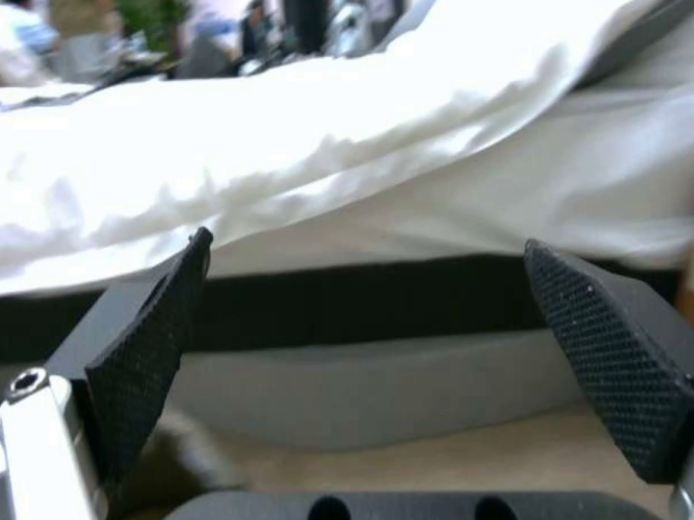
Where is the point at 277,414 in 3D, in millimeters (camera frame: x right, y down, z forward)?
(-139, 233, 743)

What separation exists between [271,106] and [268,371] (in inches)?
14.40

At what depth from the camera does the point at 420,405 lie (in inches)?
29.05

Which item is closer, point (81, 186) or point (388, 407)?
point (81, 186)

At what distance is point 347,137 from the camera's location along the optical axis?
1.718ft

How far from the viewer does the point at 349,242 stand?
60.7 centimetres

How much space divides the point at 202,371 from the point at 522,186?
2.110 feet

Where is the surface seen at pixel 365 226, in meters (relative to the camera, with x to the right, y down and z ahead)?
(0.031, -0.041, 0.595)

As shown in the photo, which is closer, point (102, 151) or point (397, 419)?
point (102, 151)

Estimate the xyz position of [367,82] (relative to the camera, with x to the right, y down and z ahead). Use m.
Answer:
(0.033, -0.215, 0.592)

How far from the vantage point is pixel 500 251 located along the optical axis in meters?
0.628

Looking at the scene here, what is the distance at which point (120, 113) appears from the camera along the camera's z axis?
0.578 m

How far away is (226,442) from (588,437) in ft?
2.430

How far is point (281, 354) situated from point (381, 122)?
1.231 feet

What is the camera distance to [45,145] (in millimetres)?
544

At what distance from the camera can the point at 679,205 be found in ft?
1.983

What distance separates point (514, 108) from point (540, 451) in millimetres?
496

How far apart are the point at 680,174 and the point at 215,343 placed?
816 mm

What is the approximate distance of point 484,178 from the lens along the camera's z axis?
1.912 ft

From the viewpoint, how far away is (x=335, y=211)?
0.575m
